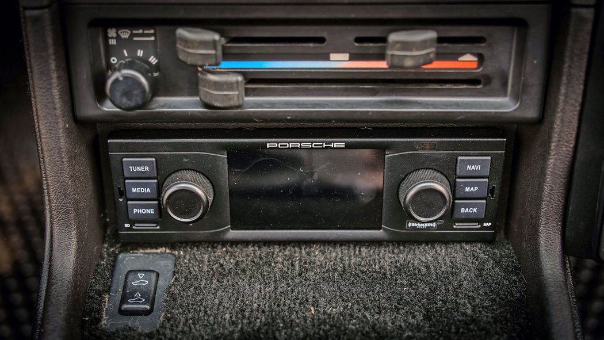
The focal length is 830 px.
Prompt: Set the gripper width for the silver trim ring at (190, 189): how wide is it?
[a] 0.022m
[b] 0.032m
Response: a

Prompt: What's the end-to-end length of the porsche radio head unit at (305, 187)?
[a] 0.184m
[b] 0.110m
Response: a

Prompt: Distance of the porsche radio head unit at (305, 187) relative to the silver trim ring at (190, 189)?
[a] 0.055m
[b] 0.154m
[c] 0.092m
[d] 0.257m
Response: a

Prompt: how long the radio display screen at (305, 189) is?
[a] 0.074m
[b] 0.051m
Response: a

